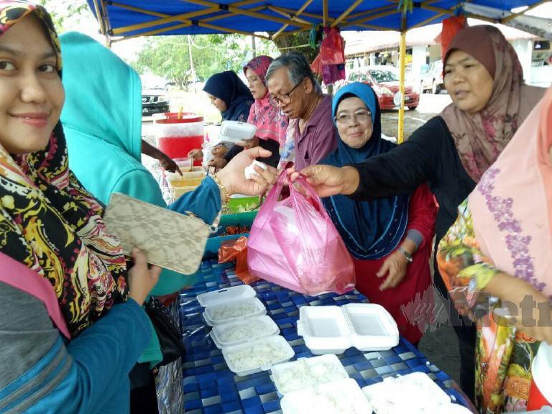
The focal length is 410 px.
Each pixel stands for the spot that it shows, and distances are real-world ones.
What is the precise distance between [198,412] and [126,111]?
0.87 metres

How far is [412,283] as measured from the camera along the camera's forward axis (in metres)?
1.96

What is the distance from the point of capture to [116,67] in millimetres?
1263

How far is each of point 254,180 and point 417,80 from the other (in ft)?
57.5

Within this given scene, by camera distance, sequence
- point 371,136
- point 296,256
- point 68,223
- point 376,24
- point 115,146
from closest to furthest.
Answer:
point 68,223 < point 115,146 < point 296,256 < point 371,136 < point 376,24

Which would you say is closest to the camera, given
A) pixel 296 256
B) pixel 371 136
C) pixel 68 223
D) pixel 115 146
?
pixel 68 223

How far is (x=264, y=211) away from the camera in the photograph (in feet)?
5.39

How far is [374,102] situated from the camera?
6.61ft

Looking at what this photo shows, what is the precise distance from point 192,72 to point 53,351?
76.6ft

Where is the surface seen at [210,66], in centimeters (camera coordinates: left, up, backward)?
(458, 985, -2895)

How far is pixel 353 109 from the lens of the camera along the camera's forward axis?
1995mm

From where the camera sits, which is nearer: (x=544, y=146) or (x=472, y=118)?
(x=544, y=146)

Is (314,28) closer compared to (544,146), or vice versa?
(544,146)

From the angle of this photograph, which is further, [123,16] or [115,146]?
[123,16]

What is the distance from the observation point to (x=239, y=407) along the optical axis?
1.05 meters

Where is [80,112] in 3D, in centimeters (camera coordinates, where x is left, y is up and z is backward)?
(57, 28, -123)

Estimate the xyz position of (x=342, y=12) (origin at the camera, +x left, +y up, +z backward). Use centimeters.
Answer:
(-90, 263, -549)

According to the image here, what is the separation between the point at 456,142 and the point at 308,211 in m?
0.67

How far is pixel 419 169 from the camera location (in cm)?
166

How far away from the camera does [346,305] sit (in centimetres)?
148

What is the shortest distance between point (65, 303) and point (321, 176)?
1.05 metres

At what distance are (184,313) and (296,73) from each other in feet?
5.70

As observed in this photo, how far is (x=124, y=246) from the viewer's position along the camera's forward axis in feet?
3.37
